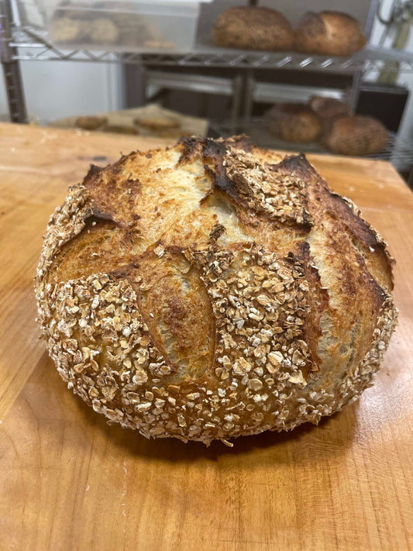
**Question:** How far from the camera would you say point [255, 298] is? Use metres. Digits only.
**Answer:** 0.433

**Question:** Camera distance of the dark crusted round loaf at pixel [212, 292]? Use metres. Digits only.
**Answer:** 0.434

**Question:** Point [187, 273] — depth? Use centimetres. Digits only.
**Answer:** 44.1

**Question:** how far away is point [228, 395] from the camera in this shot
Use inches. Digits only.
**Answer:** 17.1

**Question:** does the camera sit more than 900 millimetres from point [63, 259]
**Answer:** no

